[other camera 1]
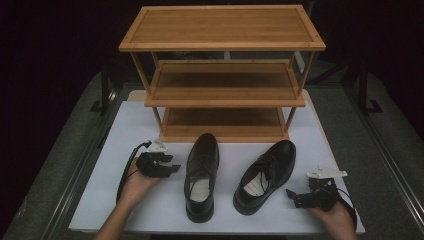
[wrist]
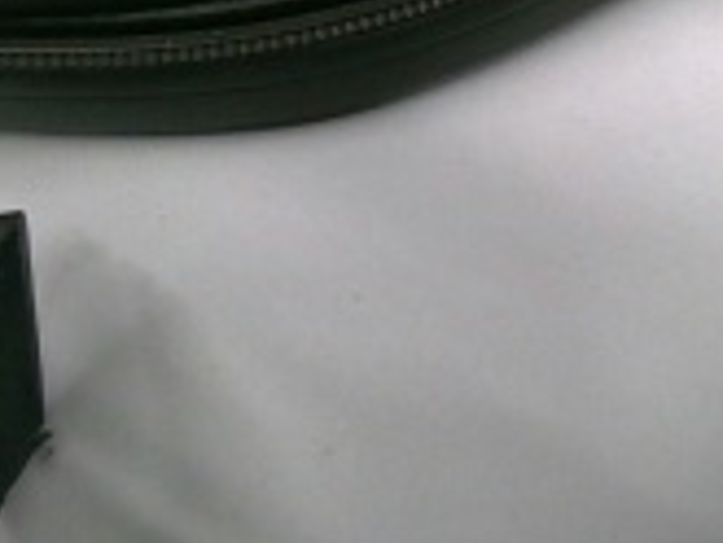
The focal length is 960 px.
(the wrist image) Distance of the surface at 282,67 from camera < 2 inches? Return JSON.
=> {"result": false}
